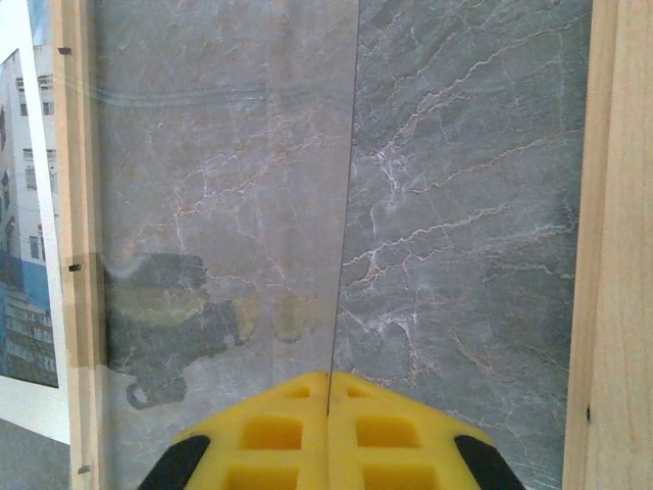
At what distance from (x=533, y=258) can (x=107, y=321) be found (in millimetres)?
298

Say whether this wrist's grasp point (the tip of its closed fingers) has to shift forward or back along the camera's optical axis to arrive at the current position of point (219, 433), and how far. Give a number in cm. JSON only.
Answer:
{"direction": "back", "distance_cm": 2.8}

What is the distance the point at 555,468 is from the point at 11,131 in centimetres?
48.3

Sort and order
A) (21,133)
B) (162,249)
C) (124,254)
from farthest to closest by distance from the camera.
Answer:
(21,133)
(124,254)
(162,249)

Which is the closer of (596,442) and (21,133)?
(596,442)

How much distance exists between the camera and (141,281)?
277 millimetres

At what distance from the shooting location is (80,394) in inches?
11.33

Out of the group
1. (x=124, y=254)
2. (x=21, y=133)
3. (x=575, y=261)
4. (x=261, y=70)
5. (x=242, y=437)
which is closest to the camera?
(x=242, y=437)

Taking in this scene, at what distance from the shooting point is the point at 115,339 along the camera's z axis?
0.30 meters

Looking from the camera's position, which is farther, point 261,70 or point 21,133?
point 21,133

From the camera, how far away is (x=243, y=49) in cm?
21.3

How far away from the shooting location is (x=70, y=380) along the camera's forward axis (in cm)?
29.1

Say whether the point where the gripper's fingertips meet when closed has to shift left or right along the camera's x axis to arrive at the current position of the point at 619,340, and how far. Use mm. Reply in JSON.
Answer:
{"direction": "right", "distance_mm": 81}

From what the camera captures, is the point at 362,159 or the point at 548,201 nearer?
the point at 548,201

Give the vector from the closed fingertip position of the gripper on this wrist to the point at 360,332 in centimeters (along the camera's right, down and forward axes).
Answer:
(1.4, 0.7, 9.2)

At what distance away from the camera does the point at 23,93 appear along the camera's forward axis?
0.35 meters

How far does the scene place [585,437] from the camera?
0.395 feet

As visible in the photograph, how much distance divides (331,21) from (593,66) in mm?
113

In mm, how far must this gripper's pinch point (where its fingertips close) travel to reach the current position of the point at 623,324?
85

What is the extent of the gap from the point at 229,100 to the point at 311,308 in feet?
0.40

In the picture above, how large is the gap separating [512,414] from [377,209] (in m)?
0.10

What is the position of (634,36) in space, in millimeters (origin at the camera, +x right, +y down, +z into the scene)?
(81, -55, 106)

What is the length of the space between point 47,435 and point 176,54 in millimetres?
368

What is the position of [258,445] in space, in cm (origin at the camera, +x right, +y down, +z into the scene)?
(-1.3, 3.8, 7.3)

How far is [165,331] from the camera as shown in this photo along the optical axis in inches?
10.50

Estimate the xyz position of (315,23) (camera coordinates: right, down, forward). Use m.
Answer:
(-0.007, -0.103, 0.188)

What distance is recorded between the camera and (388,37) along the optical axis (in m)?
0.17
